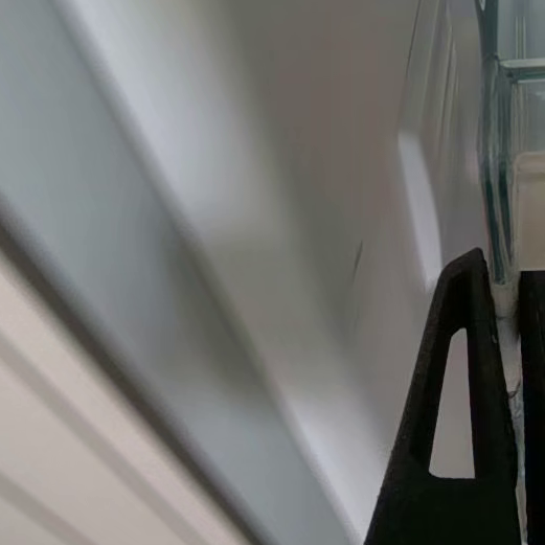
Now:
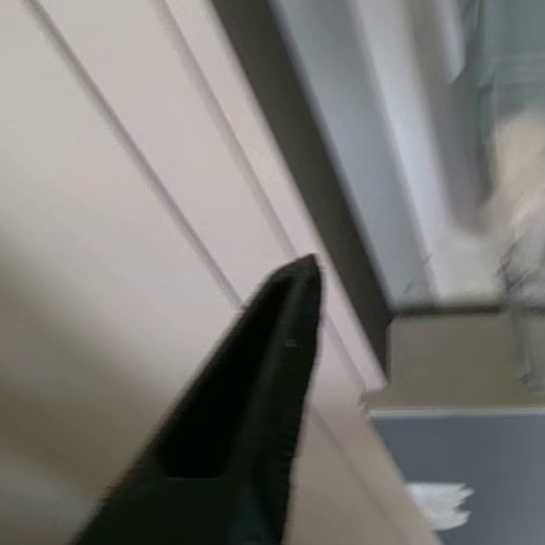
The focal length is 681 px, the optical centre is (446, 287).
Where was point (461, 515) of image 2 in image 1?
out of view
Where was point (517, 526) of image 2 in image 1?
out of view
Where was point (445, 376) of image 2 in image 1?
out of view
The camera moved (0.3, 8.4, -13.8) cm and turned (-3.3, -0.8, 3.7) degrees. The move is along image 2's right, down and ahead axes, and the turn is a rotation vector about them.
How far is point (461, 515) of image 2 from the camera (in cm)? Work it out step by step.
Same point in image 1: out of view, so can't triangulate
Depth by eye ≈ 46.6 cm
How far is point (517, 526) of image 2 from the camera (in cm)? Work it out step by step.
Same point in image 1: out of view, so can't triangulate
Depth by eye ≈ 47.5 cm
